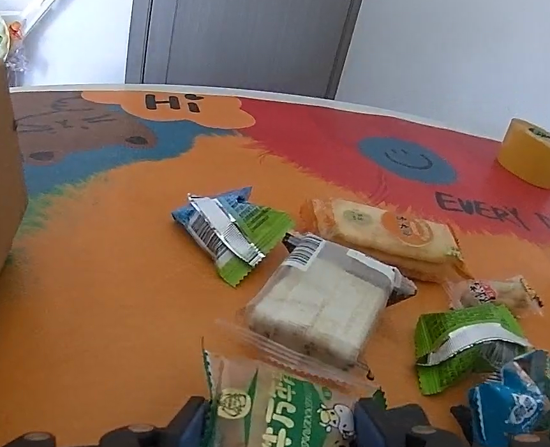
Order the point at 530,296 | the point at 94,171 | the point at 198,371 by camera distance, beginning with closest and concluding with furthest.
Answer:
the point at 198,371, the point at 530,296, the point at 94,171

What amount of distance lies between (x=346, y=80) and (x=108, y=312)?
180.2 centimetres

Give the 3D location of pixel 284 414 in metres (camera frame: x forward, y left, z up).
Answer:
(0.129, -0.003, -0.054)

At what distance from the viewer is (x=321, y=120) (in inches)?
17.74

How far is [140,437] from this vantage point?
0.314 feet

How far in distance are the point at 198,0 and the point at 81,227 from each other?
63.79 inches

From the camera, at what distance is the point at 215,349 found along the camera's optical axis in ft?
0.64

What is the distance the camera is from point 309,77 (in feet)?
6.25

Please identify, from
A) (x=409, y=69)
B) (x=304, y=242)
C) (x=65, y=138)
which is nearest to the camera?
(x=304, y=242)

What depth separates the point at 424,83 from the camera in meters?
1.33

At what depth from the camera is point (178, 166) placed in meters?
0.32

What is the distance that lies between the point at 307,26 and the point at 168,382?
5.958 feet

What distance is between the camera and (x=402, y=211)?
330mm

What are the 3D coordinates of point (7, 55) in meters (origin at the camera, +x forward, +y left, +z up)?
(1.312, 0.859, 0.578)

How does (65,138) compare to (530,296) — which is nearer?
(530,296)

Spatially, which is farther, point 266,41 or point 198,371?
point 266,41

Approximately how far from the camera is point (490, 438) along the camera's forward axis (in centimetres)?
15.4

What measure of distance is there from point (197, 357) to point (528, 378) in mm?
140

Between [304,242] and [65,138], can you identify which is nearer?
[304,242]

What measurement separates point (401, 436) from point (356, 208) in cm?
17.3

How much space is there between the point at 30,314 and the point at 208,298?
84mm

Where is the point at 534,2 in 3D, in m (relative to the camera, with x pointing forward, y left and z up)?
(0.892, -0.579, 0.530)

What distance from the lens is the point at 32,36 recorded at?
1.51 m
